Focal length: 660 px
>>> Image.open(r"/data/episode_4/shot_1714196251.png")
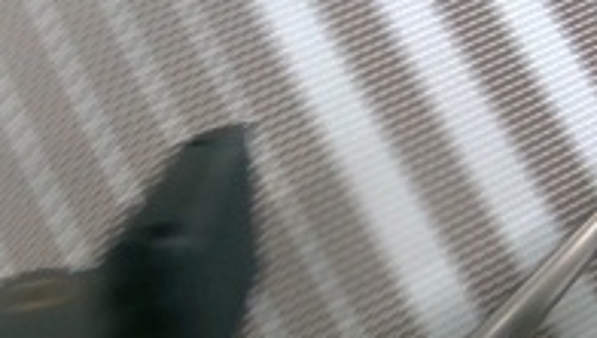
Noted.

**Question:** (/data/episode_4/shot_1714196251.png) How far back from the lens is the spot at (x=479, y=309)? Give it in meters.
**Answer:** approx. 0.118 meters

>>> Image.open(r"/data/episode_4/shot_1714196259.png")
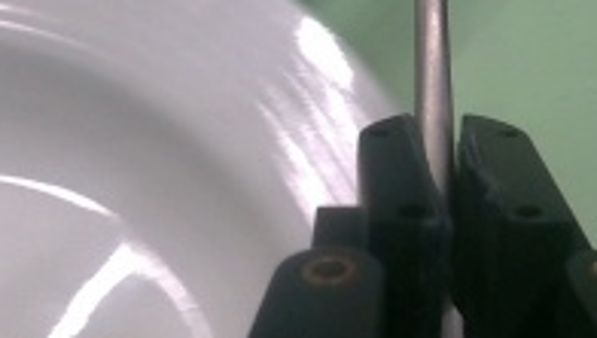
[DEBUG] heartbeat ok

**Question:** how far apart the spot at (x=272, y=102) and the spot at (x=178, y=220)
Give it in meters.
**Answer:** approx. 0.033 meters

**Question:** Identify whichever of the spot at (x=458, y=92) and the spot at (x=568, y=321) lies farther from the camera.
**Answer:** the spot at (x=458, y=92)

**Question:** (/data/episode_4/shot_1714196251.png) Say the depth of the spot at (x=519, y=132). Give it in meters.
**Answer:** approx. 0.127 meters

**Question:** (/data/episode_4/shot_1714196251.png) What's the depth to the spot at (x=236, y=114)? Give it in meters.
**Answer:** approx. 0.129 meters

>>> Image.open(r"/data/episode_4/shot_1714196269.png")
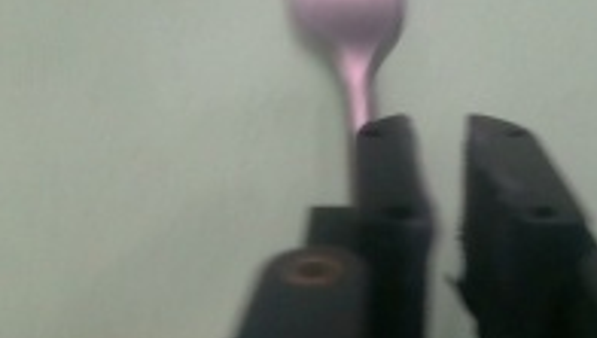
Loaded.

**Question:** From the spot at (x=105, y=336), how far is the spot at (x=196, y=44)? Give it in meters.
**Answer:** approx. 0.060 meters

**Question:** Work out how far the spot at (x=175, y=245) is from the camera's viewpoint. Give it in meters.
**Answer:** approx. 0.131 meters

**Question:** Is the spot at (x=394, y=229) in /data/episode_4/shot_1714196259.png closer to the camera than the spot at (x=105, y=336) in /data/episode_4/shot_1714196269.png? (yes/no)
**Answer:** yes

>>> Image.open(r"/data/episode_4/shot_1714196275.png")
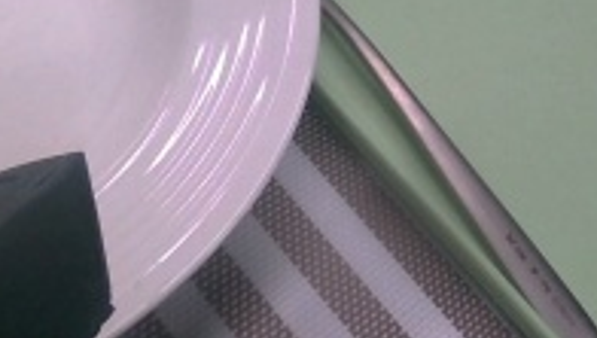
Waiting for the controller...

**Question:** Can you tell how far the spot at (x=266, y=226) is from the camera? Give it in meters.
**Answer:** approx. 0.173 meters

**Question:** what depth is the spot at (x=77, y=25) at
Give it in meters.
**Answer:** approx. 0.190 meters

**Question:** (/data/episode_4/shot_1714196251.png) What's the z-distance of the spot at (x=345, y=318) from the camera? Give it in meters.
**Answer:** approx. 0.118 meters

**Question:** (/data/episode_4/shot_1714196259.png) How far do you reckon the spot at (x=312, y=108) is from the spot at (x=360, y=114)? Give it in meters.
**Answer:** approx. 0.009 meters

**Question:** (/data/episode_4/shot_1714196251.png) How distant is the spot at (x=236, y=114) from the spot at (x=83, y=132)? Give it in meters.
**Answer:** approx. 0.027 meters

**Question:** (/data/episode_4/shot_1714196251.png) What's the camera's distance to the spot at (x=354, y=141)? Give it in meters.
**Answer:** approx. 0.127 meters

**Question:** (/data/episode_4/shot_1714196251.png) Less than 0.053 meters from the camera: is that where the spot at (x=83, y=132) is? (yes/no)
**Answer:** no

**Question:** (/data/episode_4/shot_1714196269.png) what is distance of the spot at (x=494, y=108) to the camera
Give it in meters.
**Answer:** approx. 0.140 meters

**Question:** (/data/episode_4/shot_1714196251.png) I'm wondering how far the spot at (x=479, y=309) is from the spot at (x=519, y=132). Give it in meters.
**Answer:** approx. 0.036 meters

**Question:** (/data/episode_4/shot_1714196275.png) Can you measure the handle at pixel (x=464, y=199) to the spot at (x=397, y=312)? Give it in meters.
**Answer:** approx. 0.038 meters

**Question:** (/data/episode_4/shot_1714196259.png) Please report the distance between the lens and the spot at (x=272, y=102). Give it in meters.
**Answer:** approx. 0.131 meters

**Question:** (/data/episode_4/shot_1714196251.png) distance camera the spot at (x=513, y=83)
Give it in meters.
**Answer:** approx. 0.130 meters

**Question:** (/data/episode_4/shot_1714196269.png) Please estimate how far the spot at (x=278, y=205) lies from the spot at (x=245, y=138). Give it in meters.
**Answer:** approx. 0.015 meters

